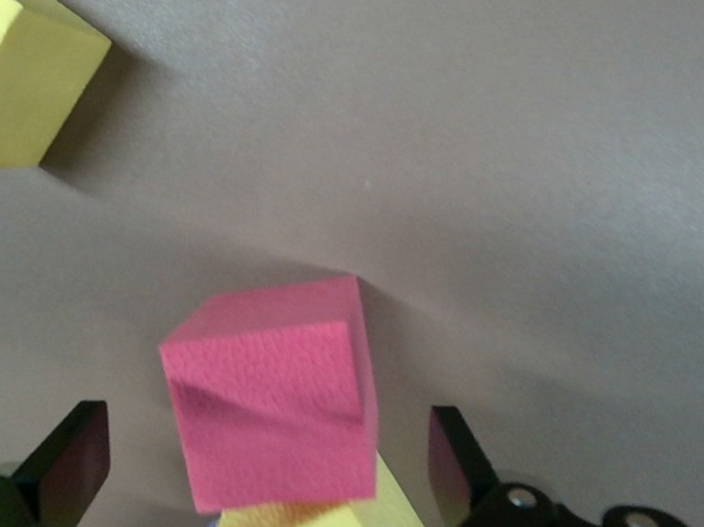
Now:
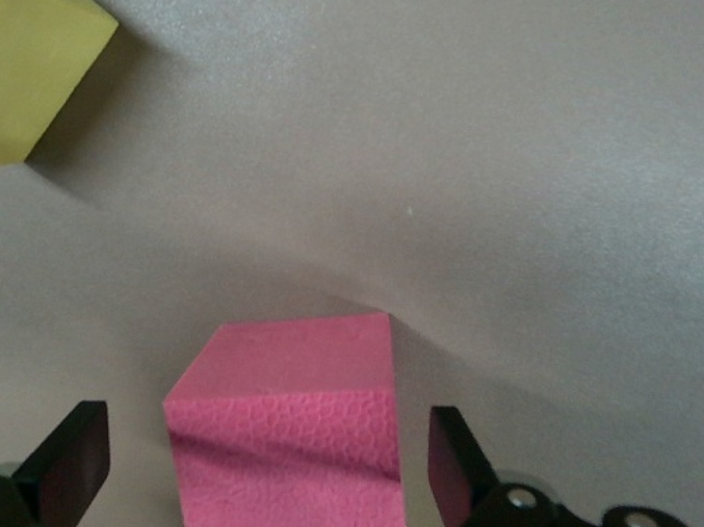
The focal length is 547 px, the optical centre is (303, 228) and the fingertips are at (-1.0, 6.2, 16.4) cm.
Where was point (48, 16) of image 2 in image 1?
[53, 38]
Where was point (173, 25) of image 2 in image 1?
[157, 40]
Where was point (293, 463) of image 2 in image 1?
[272, 404]
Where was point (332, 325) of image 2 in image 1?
[307, 287]
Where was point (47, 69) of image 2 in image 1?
[54, 83]
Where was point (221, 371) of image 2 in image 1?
[209, 323]
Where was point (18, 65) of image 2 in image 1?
[30, 79]
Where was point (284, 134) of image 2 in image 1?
[257, 126]
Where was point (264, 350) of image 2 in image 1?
[247, 307]
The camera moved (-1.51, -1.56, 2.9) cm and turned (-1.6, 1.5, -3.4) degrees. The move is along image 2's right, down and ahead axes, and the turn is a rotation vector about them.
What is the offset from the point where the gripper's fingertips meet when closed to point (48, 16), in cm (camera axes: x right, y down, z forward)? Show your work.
In image 1: (53, 38)
Lens distortion: small
Corrected for the turn = (53, 38) rotated by (1.6, -1.5, 3.4) degrees = (45, 3)
Disparity in y = 3 − 16 = -13 px
Pixels from centre = 3 − 228 = -225 px
Depth = (focal length × move down − pixels from centre × move ahead) / disparity = (547 × (-1.56) − (-225) × 2.9) / (-13) = (-853.32 − (-652.5)) / (-13) = -200.82 / (-13) = 15.4 cm
Right of the camera = (x − centre x) × depth / focal length = (48 − 303) × 15.4 / 547 = -7.2 cm
Down from the camera = (y − centre y) × depth / focal length = (16 − 228) × 15.4 / 547 = -6.0 cm
Offset = (right, down, depth) − fingertips = (-7.2, -6.0, 15.4) − (-1.0, 6.2, 16.4) = (-6.2, -12.2, -1.0) cm
Would the fingertips close on that exact spot? no
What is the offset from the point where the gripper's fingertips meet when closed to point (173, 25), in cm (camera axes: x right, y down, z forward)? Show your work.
In image 1: (157, 40)
Lens distortion: small
Corrected for the turn = (157, 40) rotated by (1.6, -1.5, 3.4) degrees = (152, 12)
Disparity in x = 152 − 173 = -21 px
Pixels from centre = 152 − 303 = -151 px
Depth = (focal length × move right − pixels from centre × move ahead) / disparity = (547 × (-1.51) − (-151) × 2.9) / (-21) = (-825.97 − (-437.9)) / (-21) = -388.07 / (-21) = 18.5 cm
Right of the camera = (x − centre x) × depth / focal length = (173 − 303) × 18.5 / 547 = -4.4 cm
Down from the camera = (y − centre y) × depth / focal length = (25 − 228) × 18.5 / 547 = -6.9 cm
Offset = (right, down, depth) − fingertips = (-4.4, -6.9, 18.5) − (-1.0, 6.2, 16.4) = (-3.4, -13.1, 2.1) cm
Would the fingertips close on that exact spot? no
